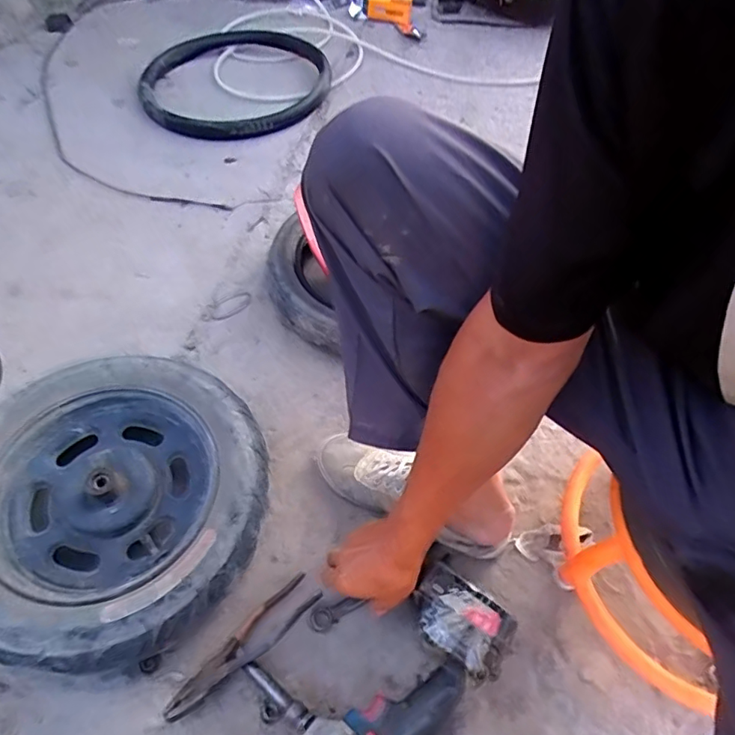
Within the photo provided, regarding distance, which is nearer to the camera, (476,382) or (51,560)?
(476,382)

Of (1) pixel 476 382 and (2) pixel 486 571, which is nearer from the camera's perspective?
(1) pixel 476 382

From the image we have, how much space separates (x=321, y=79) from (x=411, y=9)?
51.9 centimetres

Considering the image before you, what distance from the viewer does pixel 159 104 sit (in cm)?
124.4

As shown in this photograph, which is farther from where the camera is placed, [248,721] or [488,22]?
[488,22]

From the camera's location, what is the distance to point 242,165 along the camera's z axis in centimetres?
114.9

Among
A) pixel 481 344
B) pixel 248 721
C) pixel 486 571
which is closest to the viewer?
pixel 481 344

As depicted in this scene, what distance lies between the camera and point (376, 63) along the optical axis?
4.696 feet

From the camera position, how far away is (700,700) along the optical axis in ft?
1.750

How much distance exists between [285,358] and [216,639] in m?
0.420

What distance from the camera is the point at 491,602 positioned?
1.898 ft

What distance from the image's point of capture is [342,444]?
0.734 metres

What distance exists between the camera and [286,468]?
2.451 ft

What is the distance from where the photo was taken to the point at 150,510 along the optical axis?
0.650 m

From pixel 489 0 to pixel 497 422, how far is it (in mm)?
1619

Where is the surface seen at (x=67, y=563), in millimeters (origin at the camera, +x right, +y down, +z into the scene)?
(-350, 228, 620)

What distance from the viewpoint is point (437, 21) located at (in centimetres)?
161.2

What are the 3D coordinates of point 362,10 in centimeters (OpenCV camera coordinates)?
(-1.5, -107.8, 160.8)

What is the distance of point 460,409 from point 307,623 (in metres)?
0.361

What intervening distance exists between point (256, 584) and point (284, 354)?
14.30 inches

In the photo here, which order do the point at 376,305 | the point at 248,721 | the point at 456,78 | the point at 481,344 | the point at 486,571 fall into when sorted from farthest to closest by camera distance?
the point at 456,78 → the point at 486,571 → the point at 248,721 → the point at 376,305 → the point at 481,344

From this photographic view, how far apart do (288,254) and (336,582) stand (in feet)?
1.759

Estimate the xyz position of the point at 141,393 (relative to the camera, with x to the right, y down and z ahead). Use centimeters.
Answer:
(-30.5, 3.5, 71.9)
